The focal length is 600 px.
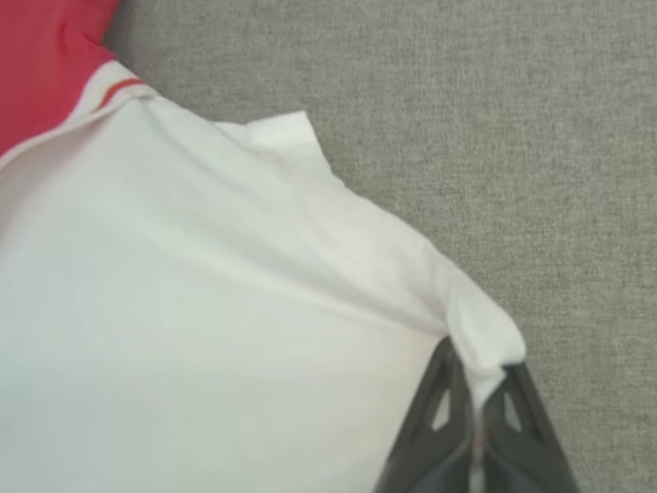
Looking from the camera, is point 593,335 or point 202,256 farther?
point 202,256

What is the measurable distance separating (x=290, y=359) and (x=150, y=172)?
2.65 inches

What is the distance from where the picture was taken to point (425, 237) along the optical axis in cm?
15.8

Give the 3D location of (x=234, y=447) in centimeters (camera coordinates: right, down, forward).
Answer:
(-2.3, 4.9, 14.9)

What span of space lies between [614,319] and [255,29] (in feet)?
0.464

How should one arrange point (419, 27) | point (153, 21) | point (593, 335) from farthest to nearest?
point (153, 21), point (419, 27), point (593, 335)

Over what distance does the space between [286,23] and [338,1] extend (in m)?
0.018

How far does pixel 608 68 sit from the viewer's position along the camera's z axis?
0.539 feet

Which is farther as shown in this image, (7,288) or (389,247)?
(7,288)

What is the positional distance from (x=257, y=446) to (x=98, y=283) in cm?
6.2

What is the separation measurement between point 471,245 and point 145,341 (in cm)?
8.7

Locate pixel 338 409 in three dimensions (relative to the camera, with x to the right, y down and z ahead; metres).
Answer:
(0.002, 0.039, 0.143)

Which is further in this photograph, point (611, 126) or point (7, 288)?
point (7, 288)

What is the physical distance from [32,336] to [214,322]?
49mm

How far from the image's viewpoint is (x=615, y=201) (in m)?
0.149

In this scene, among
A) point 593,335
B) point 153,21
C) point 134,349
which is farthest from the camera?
point 153,21

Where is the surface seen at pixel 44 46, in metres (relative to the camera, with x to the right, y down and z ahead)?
(-0.087, -0.062, 0.210)

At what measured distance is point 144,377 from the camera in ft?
0.521

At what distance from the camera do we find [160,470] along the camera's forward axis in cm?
15.2

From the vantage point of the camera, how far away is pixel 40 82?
207mm

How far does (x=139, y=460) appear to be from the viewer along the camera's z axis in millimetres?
154

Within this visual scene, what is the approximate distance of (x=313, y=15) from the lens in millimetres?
198

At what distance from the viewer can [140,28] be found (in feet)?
0.701
